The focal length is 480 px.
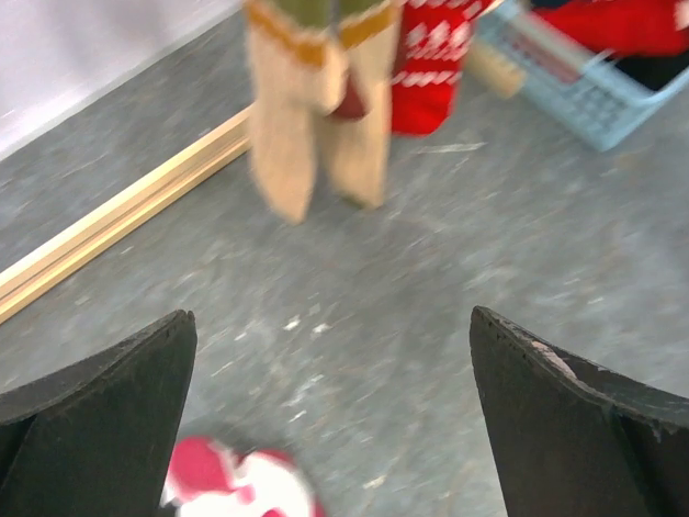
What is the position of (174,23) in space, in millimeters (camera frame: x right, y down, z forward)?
(-201, -277, 555)

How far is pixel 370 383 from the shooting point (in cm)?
38.9

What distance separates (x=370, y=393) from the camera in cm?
38.6

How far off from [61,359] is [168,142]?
9.33 inches

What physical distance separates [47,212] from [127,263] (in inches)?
4.40

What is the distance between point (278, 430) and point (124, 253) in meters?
0.22

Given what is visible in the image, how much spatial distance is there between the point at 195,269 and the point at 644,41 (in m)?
0.46

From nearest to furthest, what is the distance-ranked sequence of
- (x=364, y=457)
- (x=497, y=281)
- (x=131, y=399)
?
(x=131, y=399) → (x=364, y=457) → (x=497, y=281)

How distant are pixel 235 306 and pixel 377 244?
0.14 m

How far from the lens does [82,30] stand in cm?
49.4

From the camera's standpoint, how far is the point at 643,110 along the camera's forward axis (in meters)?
0.40

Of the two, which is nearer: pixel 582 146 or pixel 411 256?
pixel 411 256

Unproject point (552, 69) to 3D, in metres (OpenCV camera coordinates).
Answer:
(0.193, -0.176, 0.443)

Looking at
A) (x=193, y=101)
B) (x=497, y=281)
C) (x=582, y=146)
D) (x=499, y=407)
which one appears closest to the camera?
(x=499, y=407)

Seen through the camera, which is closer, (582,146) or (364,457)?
(364,457)

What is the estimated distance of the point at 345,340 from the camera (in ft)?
1.32

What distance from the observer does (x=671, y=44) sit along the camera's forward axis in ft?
1.38

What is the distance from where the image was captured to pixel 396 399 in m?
0.38

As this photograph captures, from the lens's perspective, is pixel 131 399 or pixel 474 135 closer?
pixel 131 399

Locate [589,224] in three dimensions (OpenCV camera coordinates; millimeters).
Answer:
(224, -31, 435)

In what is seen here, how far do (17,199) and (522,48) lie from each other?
52.6 cm

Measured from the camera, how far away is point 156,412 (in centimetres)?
11.4

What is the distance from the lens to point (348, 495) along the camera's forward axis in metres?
0.36
